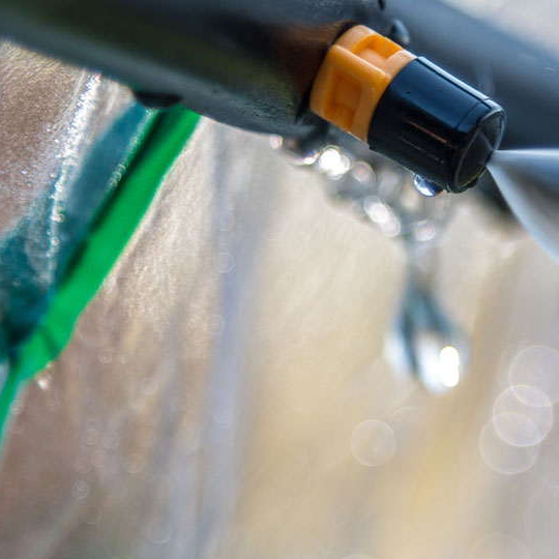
the misting nozzle @ 408,109 width (real) = 1 cm.
the orange plastic fitting @ 356,79 estimated length = 1 cm.
